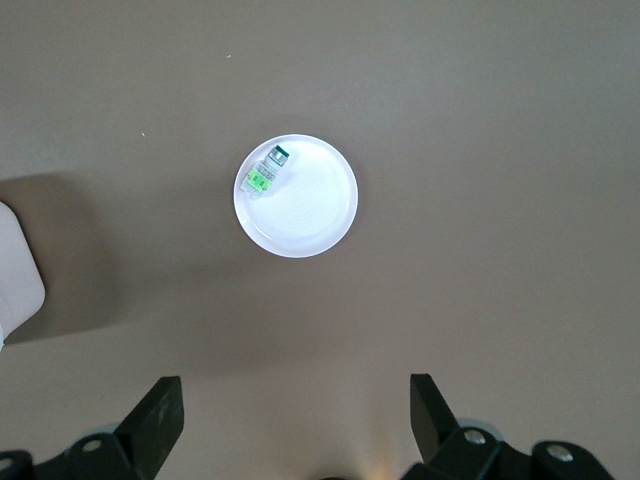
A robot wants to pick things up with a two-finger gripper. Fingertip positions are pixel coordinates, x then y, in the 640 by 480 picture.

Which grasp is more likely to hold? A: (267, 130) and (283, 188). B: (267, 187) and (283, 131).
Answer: A

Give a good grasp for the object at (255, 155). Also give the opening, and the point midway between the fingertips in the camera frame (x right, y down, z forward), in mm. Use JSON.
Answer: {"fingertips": [[229, 181], [277, 192]], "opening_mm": 72, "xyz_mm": [-103, -81, 580]}

